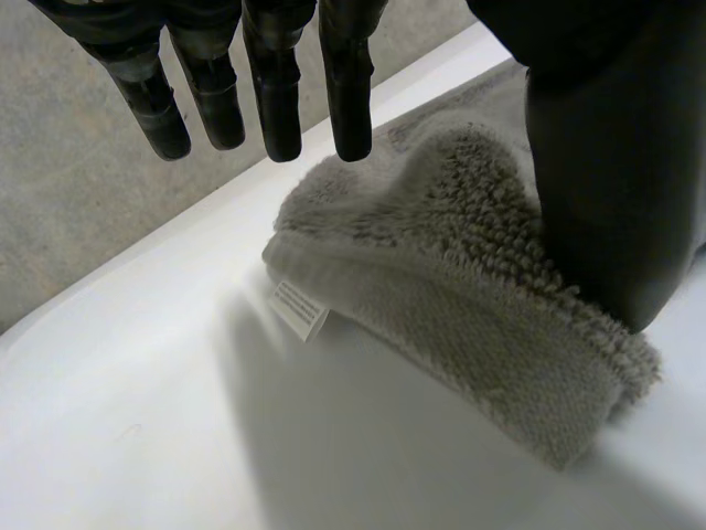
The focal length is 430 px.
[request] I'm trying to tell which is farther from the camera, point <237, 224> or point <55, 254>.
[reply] Point <55, 254>.
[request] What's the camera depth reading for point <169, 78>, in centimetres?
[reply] Approx. 55.0 centimeters.
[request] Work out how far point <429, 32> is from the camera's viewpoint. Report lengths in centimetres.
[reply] Approx. 68.2 centimeters.
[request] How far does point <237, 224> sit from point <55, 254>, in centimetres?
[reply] Approx. 29.8 centimeters.
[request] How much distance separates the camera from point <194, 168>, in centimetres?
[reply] Approx. 59.3 centimeters.
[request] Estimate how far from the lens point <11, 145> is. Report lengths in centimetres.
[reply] Approx. 50.4 centimeters.
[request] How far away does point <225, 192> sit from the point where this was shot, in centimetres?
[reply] Approx. 56.1 centimeters.
